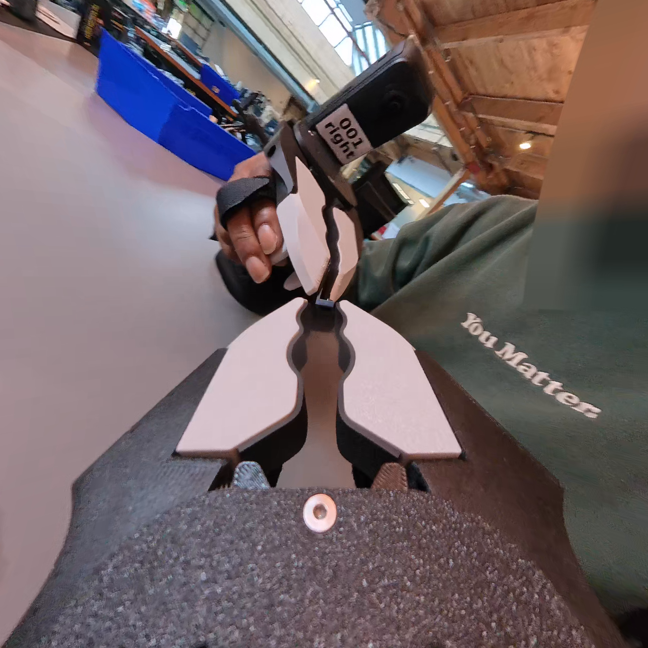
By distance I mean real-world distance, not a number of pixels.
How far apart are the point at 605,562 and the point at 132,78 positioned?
86.0cm

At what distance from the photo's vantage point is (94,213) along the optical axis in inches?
10.06

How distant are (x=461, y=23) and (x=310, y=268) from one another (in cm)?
536.0

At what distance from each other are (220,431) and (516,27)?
4.706 m

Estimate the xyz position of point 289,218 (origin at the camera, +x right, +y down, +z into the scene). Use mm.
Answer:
(-18, -57, 149)

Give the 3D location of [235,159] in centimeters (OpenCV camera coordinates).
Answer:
(-20.7, -38.9, 64.8)

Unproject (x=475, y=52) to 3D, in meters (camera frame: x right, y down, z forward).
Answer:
(2.016, -3.611, 3.644)

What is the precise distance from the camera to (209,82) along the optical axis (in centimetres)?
216.9

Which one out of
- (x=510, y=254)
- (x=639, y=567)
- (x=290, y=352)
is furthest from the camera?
(x=510, y=254)

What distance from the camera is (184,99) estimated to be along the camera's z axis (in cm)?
67.8

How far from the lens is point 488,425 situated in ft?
0.228

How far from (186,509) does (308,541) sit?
22 mm

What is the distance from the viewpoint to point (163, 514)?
5.2cm

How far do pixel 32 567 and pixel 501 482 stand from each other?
6.04 inches

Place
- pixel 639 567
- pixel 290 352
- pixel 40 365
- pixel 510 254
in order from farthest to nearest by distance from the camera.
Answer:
pixel 510 254, pixel 639 567, pixel 40 365, pixel 290 352

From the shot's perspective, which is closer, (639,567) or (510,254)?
(639,567)

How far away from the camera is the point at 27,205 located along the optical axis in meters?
0.210

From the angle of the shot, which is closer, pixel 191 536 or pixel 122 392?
pixel 191 536

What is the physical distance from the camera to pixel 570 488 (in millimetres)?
193

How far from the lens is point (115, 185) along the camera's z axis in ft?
1.029

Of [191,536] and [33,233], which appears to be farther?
[33,233]

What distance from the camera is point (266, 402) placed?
75mm

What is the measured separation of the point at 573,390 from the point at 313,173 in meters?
0.259
